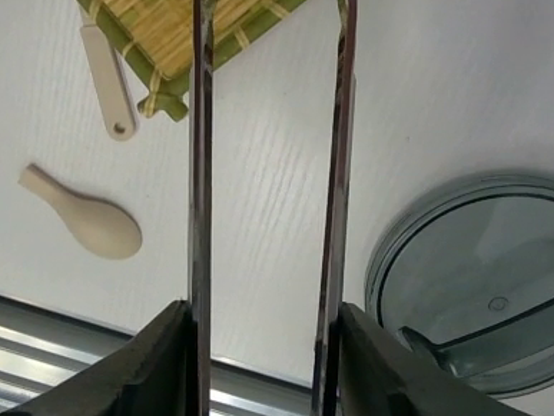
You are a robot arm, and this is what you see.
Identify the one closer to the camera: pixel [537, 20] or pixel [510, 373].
Pixel [537, 20].
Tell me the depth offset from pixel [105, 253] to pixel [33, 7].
-0.050 m.
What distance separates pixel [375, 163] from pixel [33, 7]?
0.186 m.
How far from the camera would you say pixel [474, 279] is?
0.308 m.
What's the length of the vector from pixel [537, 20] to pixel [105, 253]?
0.255 m.
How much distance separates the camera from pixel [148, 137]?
0.298 m.
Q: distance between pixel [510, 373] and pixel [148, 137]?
0.250 m.
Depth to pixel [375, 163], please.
0.295 m.
